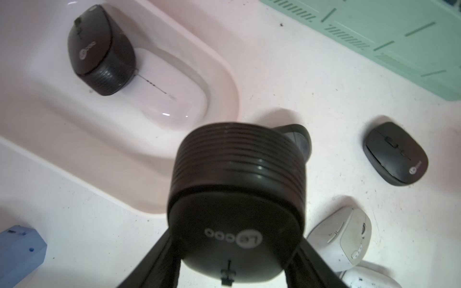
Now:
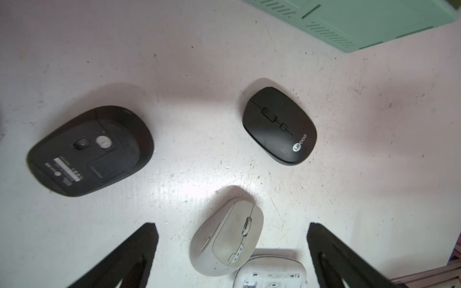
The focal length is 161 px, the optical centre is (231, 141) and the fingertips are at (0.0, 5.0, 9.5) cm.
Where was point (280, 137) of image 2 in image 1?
[399, 160]
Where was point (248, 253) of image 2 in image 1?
[364, 254]
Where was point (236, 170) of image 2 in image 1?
[350, 183]
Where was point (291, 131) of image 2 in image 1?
[410, 157]
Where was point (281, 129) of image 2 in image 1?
[401, 154]
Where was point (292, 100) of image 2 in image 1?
[408, 134]
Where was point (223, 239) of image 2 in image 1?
[349, 236]
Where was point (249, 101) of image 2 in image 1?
[373, 130]
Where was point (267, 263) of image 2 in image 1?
[368, 272]
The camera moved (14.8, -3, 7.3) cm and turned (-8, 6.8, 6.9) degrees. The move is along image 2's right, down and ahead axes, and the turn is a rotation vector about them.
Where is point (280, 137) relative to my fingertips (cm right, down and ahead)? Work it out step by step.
Match in image 1: (399, 160)
Lens distortion: small
Without the rotation = (399, 160) rotated by (8, -6.8, -6.9) degrees = (363, 120)
Disparity in x = 363 − 280 = 83 px
Pixels from centre = 363 − 231 = 132 px
Depth = (focal length × move right − pixels from centre × move ahead) / disparity = (161 × 14.8 − 132 × 7.3) / 83 = (2382.8 − 963.6) / 83 = 1419.2 / 83 = 17.1 cm
Right of the camera = (x − centre x) × depth / focal length = (280 − 231) × 17.1 / 161 = 5.2 cm
Down from the camera = (y − centre y) × depth / focal length = (137 − 141) × 17.1 / 161 = -0.4 cm
Offset = (right, down, depth) − fingertips = (5.2, -0.4, 17.1) − (0.0, 5.0, 9.5) = (5.2, -5.4, 7.6) cm
Would closing now pinch that exact spot? no
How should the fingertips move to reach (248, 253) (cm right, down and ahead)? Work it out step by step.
Match in image 1: (364, 254)
Lens distortion: small
Without the rotation = (364, 254) rotated by (8, -6.8, -6.9) degrees = (336, 203)
Disparity in x = 336 − 248 = 88 px
Pixels from centre = 336 − 231 = 105 px
Depth = (focal length × move right − pixels from centre × move ahead) / disparity = (161 × 14.8 − 105 × 7.3) / 88 = (2382.8 − 766.5) / 88 = 1616.3 / 88 = 18.4 cm
Right of the camera ≈ 1.9 cm
Down from the camera ≈ 11.9 cm
Offset = (right, down, depth) − fingertips = (1.9, 11.9, 18.4) − (0.0, 5.0, 9.5) = (1.9, 6.9, 8.9) cm
Would closing now pinch that exact spot? no
